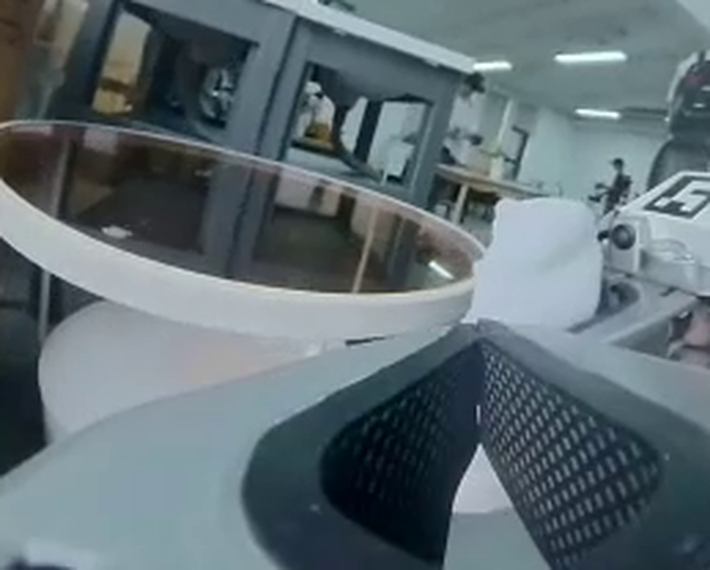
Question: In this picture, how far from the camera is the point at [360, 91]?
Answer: 91.8 cm

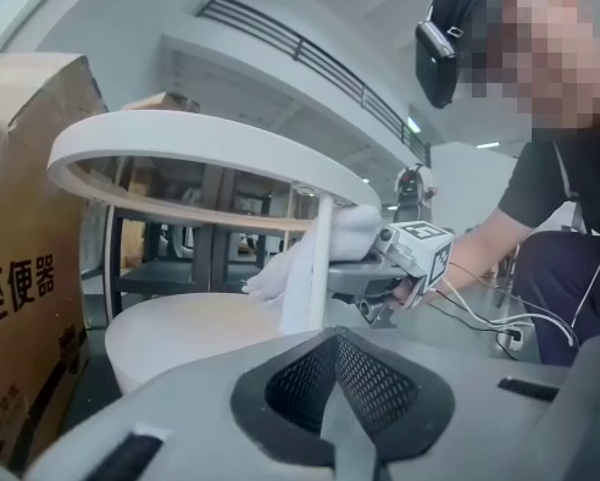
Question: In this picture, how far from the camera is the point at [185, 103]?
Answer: 55.6 cm

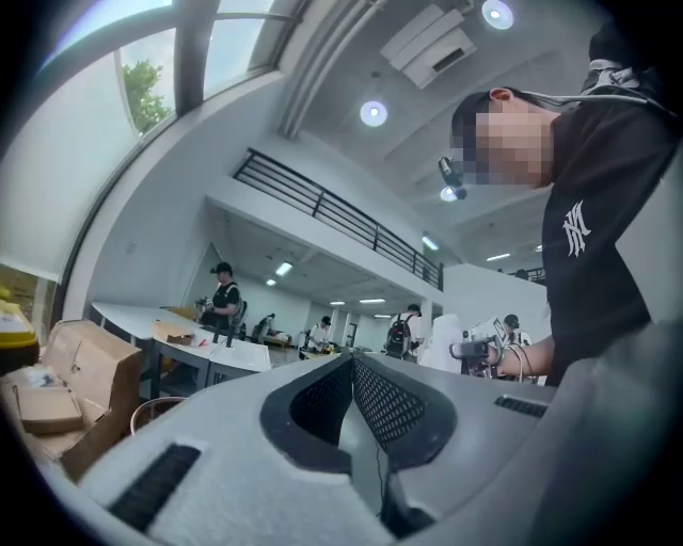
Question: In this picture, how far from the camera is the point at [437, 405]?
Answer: 5.3 cm

